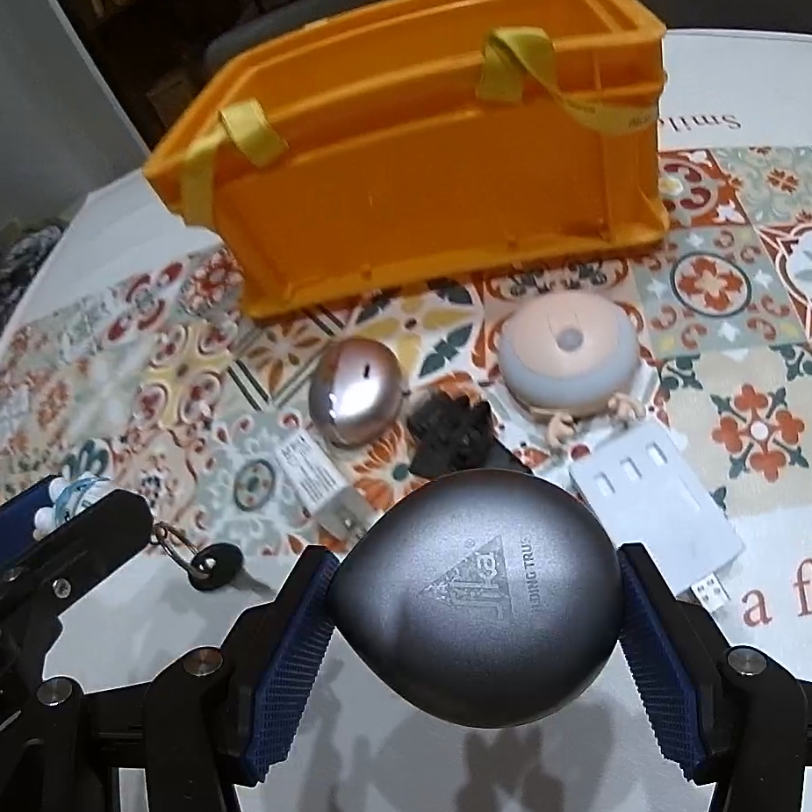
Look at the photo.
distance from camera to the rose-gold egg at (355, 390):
28 cm
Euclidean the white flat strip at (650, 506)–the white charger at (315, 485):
15 cm
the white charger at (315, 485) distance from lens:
24 cm
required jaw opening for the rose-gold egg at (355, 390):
5 cm
